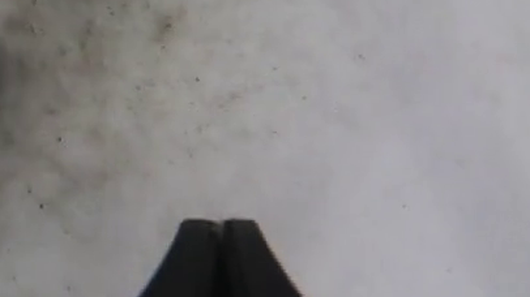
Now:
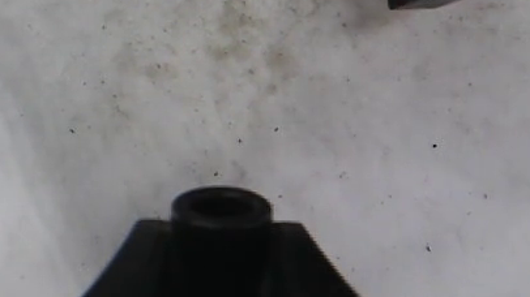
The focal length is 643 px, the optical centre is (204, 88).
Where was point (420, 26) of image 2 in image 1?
[187, 117]
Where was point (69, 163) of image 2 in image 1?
out of view
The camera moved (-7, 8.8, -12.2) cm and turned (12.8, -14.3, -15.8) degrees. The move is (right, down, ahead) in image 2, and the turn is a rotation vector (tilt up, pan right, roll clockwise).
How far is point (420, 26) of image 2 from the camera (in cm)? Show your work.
Same point in image 1: (187, 117)
Lens distortion: small
With the camera's turn undone = (187, 117) rotated by (-12.8, 14.3, 15.8) degrees = (322, 283)
Parallax in y = 283 - 26 = 257 px
Pixels from centre = 283 - 88 = 195 px
Depth = (focal length * move down - pixels from centre * move ahead) / parallax = (643 * 8.8 - 195 * (-12.2)) / 257 = (5658.4 - (-2379)) / 257 = 8037.4 / 257 = 31.3 cm
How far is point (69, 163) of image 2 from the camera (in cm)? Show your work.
Same point in image 1: out of view, so can't triangulate
Depth ~ 26.8 cm
